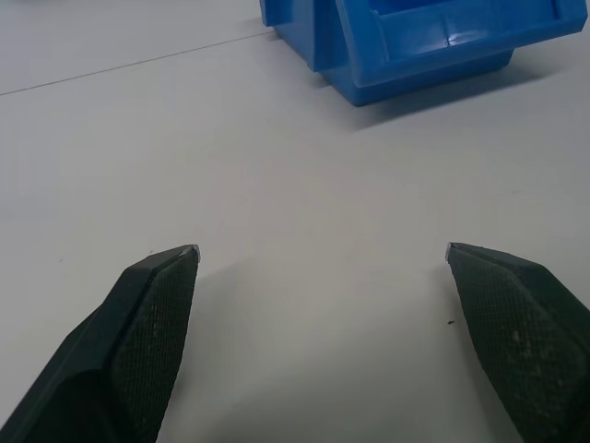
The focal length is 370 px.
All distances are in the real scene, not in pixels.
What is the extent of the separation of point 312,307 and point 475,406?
48mm

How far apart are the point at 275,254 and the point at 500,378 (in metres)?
0.07

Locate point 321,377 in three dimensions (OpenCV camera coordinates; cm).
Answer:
(0.7, 4.0, 9.5)

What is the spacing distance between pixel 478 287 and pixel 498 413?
0.03m

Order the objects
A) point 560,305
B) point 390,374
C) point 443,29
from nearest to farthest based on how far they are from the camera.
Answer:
point 560,305
point 390,374
point 443,29

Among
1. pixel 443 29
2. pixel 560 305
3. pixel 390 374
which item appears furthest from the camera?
pixel 443 29

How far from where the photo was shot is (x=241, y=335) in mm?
103

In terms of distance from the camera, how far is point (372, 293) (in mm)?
111

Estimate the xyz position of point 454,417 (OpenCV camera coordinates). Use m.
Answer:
(0.037, 0.046, 0.084)

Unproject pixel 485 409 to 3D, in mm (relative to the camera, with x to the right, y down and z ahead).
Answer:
(45, 44, 85)

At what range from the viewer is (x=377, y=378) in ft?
0.31

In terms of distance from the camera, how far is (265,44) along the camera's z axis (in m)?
0.26

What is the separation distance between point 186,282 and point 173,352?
17 millimetres

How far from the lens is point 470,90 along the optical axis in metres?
0.19

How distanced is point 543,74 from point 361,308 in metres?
0.18

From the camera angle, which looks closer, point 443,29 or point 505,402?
point 505,402

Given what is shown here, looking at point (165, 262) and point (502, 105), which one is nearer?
point (165, 262)

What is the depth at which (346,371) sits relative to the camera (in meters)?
0.10

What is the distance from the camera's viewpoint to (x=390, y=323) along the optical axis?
0.340 feet

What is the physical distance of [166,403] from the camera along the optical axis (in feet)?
0.25

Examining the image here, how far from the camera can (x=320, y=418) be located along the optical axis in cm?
8.8

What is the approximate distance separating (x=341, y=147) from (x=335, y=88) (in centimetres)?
5.3

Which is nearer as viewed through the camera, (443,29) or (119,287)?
(119,287)
